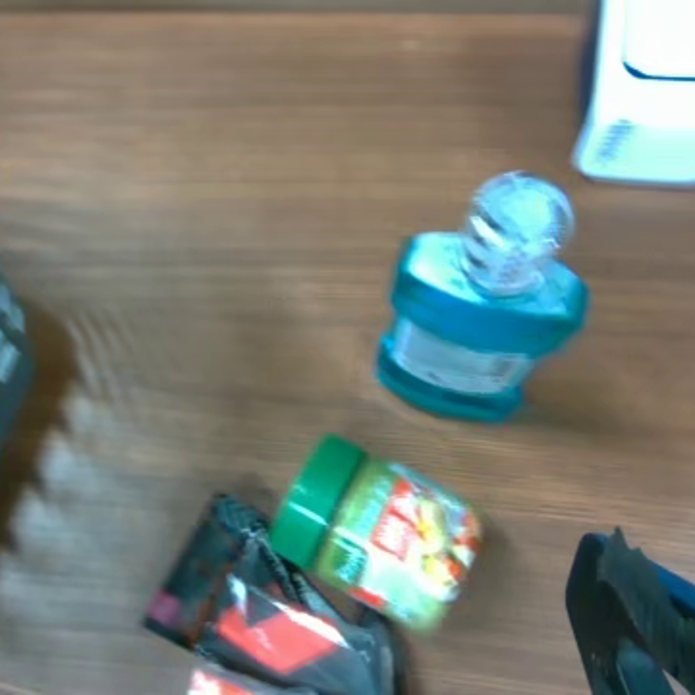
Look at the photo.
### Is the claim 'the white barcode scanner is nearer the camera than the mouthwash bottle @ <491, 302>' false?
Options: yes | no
yes

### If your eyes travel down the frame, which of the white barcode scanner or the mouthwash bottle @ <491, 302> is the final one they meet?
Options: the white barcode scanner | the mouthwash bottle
the mouthwash bottle

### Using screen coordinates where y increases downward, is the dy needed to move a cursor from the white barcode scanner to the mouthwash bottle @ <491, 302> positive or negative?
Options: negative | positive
positive

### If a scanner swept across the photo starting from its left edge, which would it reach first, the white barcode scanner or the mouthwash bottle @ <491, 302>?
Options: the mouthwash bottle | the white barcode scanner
the mouthwash bottle

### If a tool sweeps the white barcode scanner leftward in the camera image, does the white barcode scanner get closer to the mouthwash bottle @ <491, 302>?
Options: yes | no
yes

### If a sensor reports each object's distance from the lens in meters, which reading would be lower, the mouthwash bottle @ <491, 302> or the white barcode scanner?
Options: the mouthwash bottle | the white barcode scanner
the mouthwash bottle

